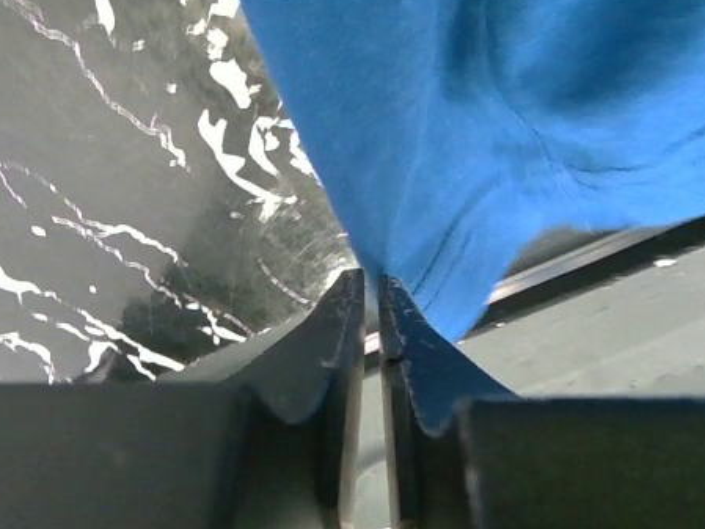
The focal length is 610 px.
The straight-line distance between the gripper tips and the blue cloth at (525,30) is 0.073 m.
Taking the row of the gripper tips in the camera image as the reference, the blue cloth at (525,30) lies above it.
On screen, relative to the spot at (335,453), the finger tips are higher.
